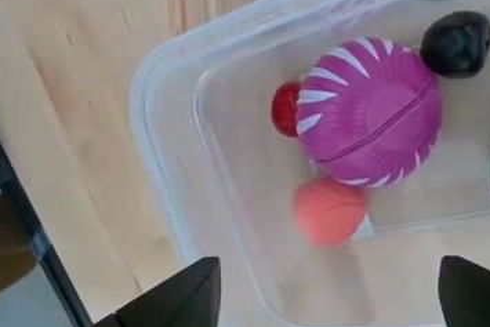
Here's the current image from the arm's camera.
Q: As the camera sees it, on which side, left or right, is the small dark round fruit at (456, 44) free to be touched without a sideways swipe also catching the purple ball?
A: Right.
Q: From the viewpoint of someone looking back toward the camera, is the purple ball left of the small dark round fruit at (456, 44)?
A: No.
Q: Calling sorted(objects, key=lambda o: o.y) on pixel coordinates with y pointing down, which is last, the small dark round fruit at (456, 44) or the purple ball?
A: The purple ball.
